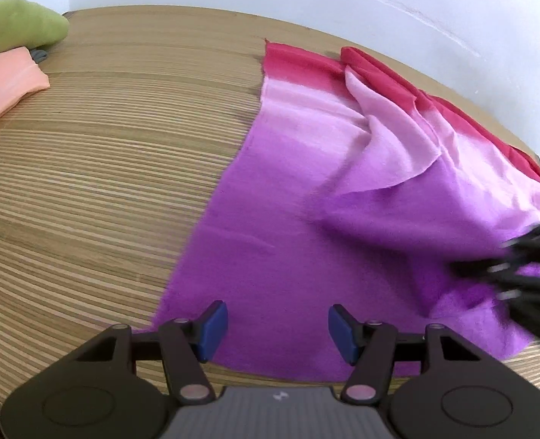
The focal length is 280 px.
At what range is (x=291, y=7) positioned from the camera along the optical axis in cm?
60.4

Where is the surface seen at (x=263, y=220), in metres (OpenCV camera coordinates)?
(-0.005, 0.000, 0.222)

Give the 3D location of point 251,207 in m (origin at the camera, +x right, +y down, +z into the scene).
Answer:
(-0.014, -0.010, 0.226)

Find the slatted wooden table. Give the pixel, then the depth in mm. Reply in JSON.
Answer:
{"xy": [108, 161], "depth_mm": 230}

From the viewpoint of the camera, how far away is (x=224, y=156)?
262 mm

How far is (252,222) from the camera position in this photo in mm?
218

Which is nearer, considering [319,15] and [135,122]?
[135,122]

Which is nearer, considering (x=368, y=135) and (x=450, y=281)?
(x=450, y=281)

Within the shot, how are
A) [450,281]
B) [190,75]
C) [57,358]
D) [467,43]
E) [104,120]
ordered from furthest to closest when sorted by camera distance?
[467,43] > [190,75] > [104,120] > [450,281] > [57,358]

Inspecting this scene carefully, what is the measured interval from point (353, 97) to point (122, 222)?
1.192ft

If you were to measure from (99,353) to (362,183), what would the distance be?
0.253 metres

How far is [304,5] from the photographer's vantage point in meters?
0.594

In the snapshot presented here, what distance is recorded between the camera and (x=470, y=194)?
0.314 m

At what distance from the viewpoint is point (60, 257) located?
16.9 cm

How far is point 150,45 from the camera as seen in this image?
39.8 centimetres

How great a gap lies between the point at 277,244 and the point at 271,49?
1.289 feet

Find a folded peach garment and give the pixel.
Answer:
(2,85)

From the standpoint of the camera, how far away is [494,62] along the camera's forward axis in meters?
0.580

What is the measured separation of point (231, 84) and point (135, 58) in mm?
177

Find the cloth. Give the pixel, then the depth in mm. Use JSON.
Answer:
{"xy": [279, 237], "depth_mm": 215}
